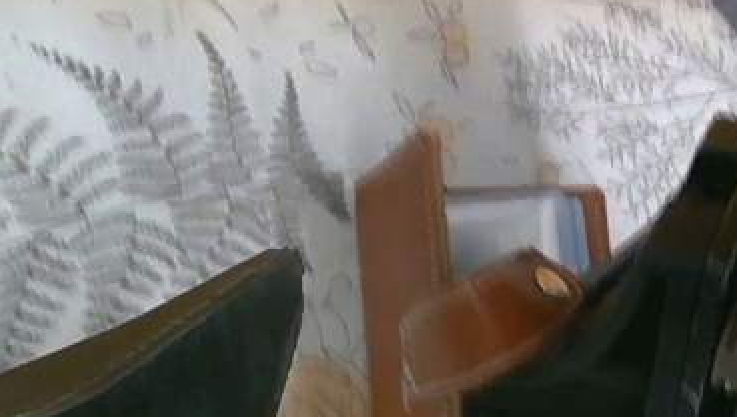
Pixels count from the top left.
Is it the case that pixel (255,85) lies farther from the camera than pixel (577,401)? Answer: yes
What distance is there between pixel (577,401) and pixel (267,37)? Roughly is fine. Answer: 15 centimeters
At what distance from the camera does pixel (271,163) appear? Roughly is fine. Answer: 27 centimeters
